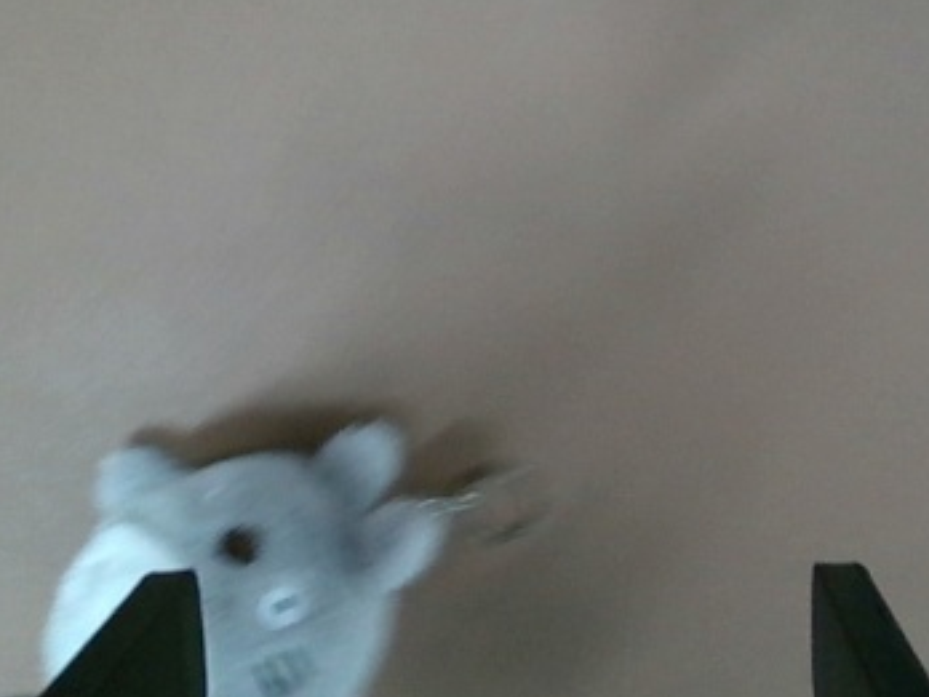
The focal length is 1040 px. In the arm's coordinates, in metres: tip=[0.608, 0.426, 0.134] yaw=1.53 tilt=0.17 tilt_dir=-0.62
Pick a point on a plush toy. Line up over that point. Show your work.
Plush toy: at (294, 543)
Going straight down, the gripper lands at: (578, 295)
Offset right in the picture ≈ -0.078 m
Offset up in the picture ≈ -0.065 m
Picture right, in the arm's axes = (cos(yaw), sin(yaw)) = (cos(1.53), sin(1.53)) = (0.041, 0.999)
Picture up, in the arm's axes = (-sin(yaw), cos(yaw)) = (-0.999, 0.041)
Move = offset right * picture right + offset up * picture up = -0.078 * (0.041, 0.999) + (-0.065) * (-0.999, 0.041) = (0.062, -0.081) m
Goal = tip + move = (0.608, 0.426) + (0.062, -0.081) = (0.670, 0.345) m
Distance to move = sqrt(0.062^2 + (-0.081)^2) = 0.102 m
Lined up to begin with (within 0.02 m)? 0.102 >= 0.02, so no
